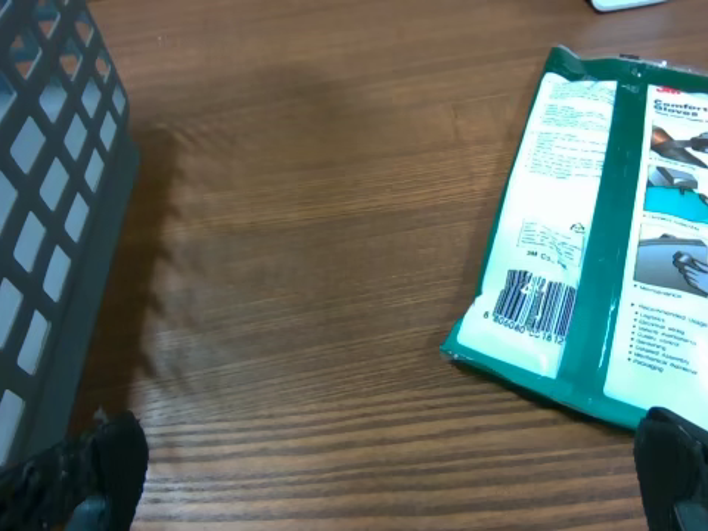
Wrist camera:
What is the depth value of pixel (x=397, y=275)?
27.1 cm
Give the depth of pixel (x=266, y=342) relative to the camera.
25.8 cm
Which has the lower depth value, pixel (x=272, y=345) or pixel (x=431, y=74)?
Pixel (x=272, y=345)
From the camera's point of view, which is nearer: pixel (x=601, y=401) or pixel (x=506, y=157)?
Pixel (x=601, y=401)
